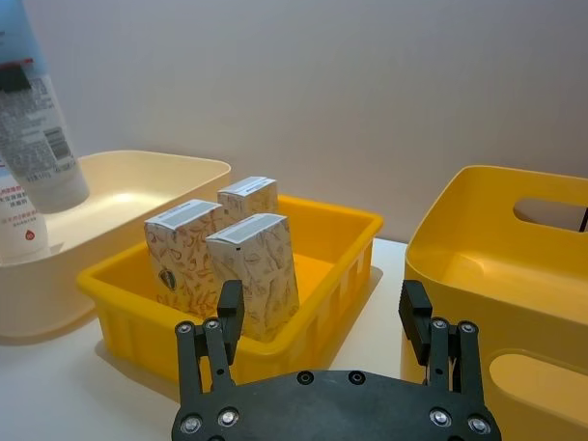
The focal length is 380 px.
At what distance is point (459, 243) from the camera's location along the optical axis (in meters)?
0.459

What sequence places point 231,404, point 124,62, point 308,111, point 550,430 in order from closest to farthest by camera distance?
point 231,404 < point 550,430 < point 308,111 < point 124,62

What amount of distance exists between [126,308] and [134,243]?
0.136 m

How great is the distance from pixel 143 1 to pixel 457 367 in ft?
2.021

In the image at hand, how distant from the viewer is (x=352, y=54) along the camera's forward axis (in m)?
0.454

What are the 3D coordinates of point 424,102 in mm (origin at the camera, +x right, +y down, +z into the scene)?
(154, -139, 442)

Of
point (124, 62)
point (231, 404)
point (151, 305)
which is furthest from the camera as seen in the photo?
point (124, 62)

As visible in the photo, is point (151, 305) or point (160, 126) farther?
point (160, 126)

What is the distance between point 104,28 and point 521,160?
62.3 centimetres

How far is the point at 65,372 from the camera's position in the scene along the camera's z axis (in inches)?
11.68

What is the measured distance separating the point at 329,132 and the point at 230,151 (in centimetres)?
16.4

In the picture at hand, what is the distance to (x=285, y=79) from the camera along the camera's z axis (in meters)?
0.500

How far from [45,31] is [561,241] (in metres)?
0.827

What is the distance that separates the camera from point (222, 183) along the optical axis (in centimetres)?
52.0

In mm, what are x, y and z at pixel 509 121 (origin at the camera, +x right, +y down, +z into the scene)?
(239, -111, 413)

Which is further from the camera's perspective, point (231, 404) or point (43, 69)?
point (43, 69)

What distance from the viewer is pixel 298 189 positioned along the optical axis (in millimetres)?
554

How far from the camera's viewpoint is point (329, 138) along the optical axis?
0.505 meters

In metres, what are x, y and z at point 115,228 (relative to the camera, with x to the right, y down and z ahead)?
(-0.165, 0.007, 0.353)

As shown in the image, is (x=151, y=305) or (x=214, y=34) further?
(x=214, y=34)

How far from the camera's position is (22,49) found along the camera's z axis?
0.952 feet

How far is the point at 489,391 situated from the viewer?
0.211m

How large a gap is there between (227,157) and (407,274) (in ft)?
1.380
